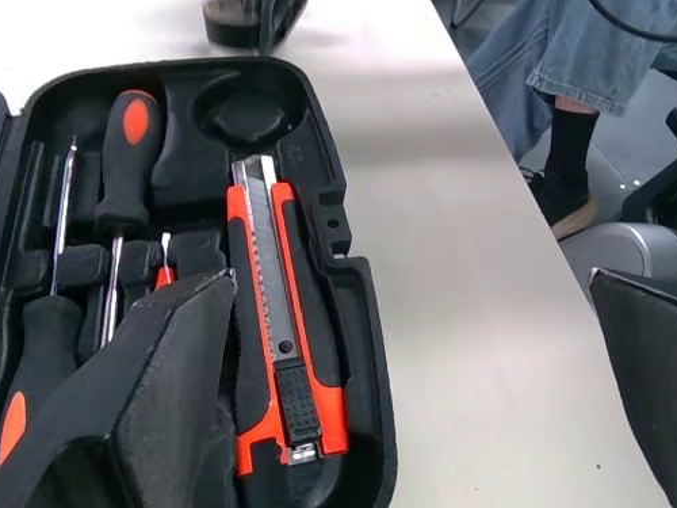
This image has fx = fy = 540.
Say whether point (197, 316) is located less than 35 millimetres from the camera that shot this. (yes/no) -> no
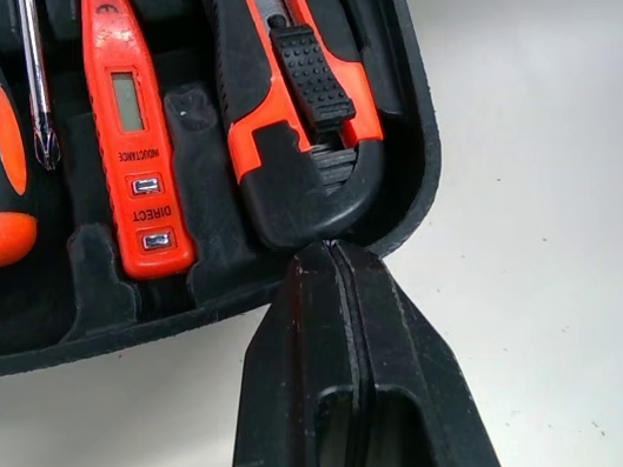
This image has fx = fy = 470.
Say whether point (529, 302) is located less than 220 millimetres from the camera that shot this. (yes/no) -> yes
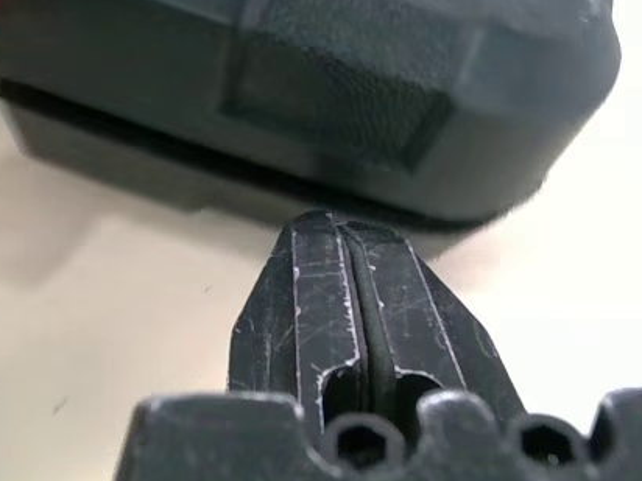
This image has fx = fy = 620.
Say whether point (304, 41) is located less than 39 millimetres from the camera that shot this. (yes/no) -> no
